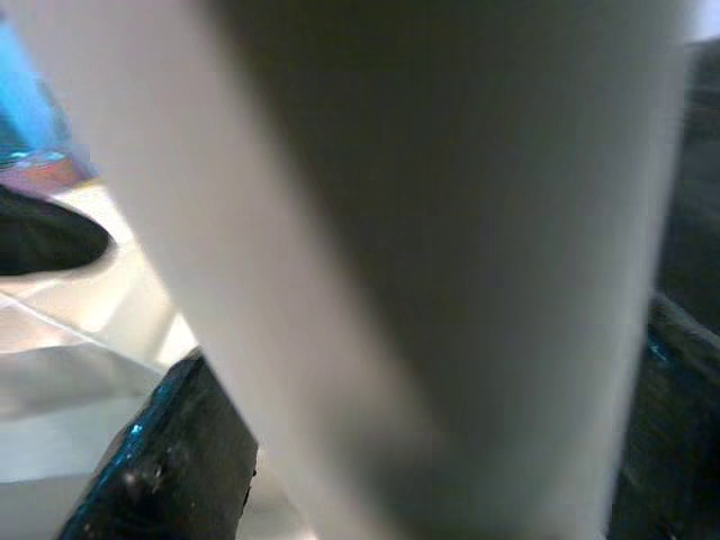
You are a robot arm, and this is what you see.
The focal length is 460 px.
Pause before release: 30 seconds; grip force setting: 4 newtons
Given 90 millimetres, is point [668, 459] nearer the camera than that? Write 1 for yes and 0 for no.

1

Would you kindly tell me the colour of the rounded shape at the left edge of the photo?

Black or very dark grey.

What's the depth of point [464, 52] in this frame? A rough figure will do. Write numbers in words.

forty-one millimetres

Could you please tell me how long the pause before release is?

The pause before release is 30 seconds.

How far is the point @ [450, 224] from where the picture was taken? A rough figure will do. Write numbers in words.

forty-six millimetres

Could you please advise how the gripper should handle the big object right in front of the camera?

Please move slowly and grip it gently, as it is very close and too blurry to identify with certainty.

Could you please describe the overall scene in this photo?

A large, blurry, pale grey object fills most of the view, very close to the camera, with part of it in shadow. Dark gripper-like parts are at the lower left and the right edge. Behind them on the left are a bright, light-coloured tiled floor, a dark rounded shape and something blue.

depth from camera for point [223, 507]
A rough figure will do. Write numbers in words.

sixty-nine millimetres

